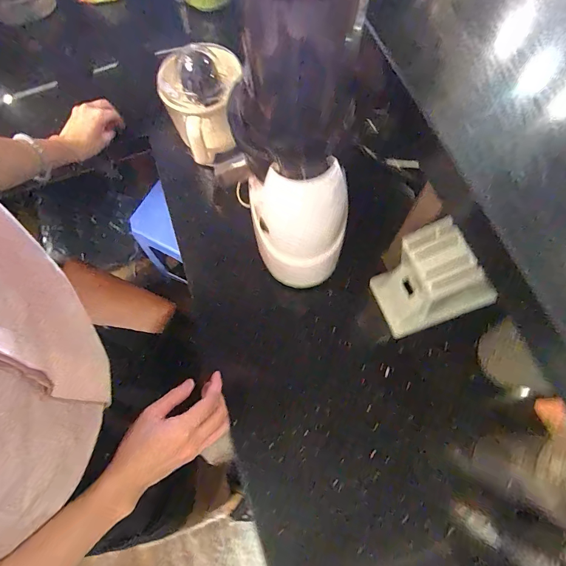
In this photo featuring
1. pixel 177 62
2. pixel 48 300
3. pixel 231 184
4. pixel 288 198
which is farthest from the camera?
pixel 231 184

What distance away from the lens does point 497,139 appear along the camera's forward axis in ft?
4.59

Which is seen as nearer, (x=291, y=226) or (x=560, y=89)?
(x=291, y=226)

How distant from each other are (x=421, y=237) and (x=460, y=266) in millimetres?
54

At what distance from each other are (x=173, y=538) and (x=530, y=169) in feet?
7.00

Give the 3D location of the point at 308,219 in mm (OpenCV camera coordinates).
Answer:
(36, -87, 469)

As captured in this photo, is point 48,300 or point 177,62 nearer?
point 48,300

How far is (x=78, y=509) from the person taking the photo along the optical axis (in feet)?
1.15

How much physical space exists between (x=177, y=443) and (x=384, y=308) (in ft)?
1.20

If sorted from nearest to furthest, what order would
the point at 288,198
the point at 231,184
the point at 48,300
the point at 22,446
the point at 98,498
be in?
the point at 22,446 < the point at 48,300 < the point at 98,498 < the point at 288,198 < the point at 231,184

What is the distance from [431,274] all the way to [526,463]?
31.9 centimetres

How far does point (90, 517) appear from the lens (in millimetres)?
354

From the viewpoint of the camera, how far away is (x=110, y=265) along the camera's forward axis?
130.0 centimetres

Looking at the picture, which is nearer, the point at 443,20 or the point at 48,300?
the point at 48,300

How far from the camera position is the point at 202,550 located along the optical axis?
1.18 m

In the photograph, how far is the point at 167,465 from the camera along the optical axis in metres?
0.39

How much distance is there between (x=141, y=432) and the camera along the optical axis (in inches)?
15.56

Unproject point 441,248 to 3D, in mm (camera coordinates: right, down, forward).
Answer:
(182, -39, 391)

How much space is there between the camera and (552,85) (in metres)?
1.29

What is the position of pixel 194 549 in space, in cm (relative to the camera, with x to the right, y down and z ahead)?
(-30.6, 92.3, 117.8)

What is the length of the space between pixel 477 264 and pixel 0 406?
17.20 inches

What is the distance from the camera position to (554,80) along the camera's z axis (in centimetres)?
129.9

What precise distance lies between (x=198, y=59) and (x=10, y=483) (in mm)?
564
